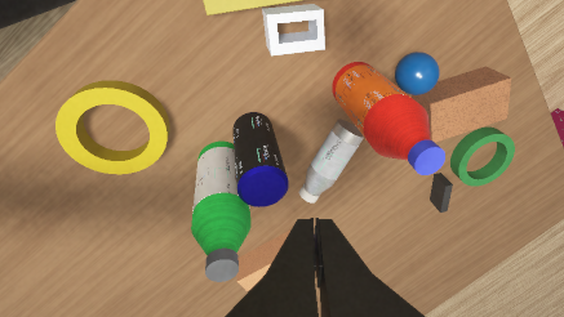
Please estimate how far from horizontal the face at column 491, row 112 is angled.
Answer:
0°
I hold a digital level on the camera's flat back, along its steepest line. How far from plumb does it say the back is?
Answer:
55°
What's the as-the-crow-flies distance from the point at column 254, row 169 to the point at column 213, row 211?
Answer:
6.2 centimetres
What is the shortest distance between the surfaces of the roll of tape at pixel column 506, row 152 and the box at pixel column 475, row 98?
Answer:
4.5 centimetres
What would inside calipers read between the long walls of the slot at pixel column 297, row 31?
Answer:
2.2 centimetres
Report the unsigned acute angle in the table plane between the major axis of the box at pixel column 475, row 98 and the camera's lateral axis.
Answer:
15°
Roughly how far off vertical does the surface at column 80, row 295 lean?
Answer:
90°
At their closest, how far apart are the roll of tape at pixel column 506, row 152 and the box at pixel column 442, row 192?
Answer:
1.9 centimetres
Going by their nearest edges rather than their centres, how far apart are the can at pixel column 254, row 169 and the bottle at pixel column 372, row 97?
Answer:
9.3 centimetres
